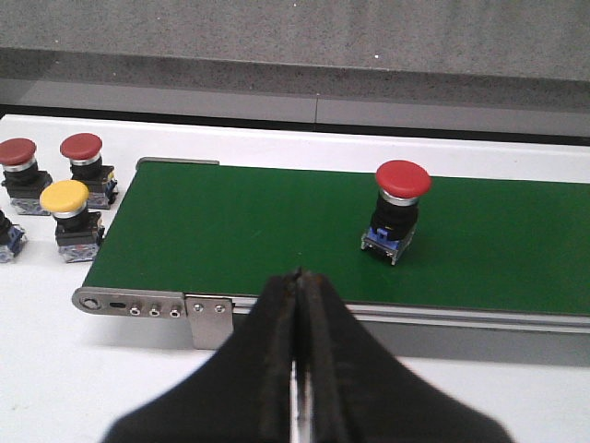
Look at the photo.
Query: To reach the red button @ column 402, row 179, which way would the yellow button @ column 66, row 196 need to slide across the image, right or left?
(A) left
(B) right
Result: (B) right
Query: Is the red button @ column 402, row 179 small enough across to fit between gripper fingers set to 20mm?
(A) Yes
(B) No
Result: (B) No
